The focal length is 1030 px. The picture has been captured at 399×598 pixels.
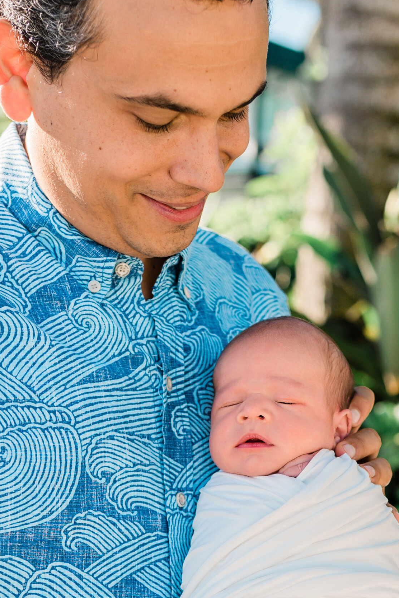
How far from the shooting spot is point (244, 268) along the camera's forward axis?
1789 mm

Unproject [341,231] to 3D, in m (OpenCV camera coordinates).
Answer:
(0.59, -0.27, 4.36)

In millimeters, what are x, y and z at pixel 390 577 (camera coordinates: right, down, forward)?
(245, 354, 1282)

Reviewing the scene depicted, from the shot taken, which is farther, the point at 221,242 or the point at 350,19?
the point at 350,19

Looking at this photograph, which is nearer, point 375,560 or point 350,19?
point 375,560

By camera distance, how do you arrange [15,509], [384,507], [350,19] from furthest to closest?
[350,19] → [384,507] → [15,509]

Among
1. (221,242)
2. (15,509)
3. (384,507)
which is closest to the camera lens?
(15,509)

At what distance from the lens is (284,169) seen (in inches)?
337

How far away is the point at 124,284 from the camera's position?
137 cm

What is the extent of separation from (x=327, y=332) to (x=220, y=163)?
8.76 feet

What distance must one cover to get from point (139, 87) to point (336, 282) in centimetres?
312

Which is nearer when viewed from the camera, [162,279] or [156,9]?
[156,9]

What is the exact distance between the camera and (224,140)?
137 cm

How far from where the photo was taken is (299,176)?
7.40m

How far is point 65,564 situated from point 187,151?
52 cm

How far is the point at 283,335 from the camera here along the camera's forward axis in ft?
4.99

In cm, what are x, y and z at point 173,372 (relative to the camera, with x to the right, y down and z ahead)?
(-4, 10, 142)

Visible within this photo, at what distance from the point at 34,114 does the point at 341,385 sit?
613 mm

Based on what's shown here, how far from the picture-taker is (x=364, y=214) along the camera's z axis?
397 cm

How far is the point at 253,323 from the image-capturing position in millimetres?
1688

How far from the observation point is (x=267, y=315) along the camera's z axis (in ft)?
5.82

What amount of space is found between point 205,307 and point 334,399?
0.80 feet

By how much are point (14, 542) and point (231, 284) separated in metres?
0.69
